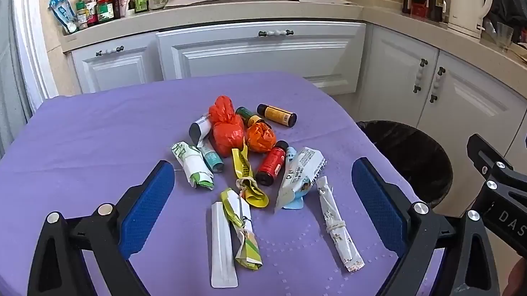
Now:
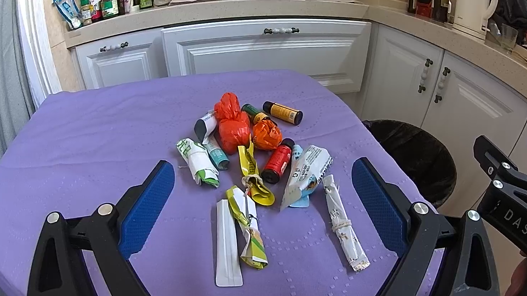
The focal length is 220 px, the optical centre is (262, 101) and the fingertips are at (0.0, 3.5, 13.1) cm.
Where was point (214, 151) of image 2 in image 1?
[208, 154]
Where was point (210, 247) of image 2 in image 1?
[205, 248]
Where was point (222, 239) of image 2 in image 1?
[217, 240]
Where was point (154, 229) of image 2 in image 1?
[154, 229]
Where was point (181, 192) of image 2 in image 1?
[177, 194]
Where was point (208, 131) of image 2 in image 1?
[202, 135]
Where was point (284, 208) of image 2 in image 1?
[278, 210]
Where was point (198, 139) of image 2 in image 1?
[193, 142]
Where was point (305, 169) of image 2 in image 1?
[298, 170]
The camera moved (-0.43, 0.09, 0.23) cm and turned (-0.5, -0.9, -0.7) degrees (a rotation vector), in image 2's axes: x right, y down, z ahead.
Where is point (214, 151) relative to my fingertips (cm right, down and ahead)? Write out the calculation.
Match in image 1: (208, 154)
Lens distortion: small
Without the rotation = (208, 154) rotated by (0.5, 0.9, 0.7) degrees = (211, 151)
Shift in x = 211 - 214 = -3 px, too small to triangulate
Depth ≈ 28.3 cm
Right of the camera ≈ -6.4 cm
Down from the camera ≈ 6.6 cm
Offset = (right, down, depth) - fingertips = (-6.4, 6.6, 28.3) - (0.0, 3.5, 13.1) = (-6.4, 3.1, 15.2) cm
Between the fingers? no
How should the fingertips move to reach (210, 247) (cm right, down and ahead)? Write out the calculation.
Match in image 1: (205, 248)
Lens distortion: too large to triangulate
Depth ≈ 17.6 cm
Right of the camera ≈ -5.1 cm
Down from the camera ≈ 14.2 cm
Offset = (right, down, depth) - fingertips = (-5.1, 14.2, 17.6) - (0.0, 3.5, 13.1) = (-5.1, 10.7, 4.5) cm
Between the fingers? no
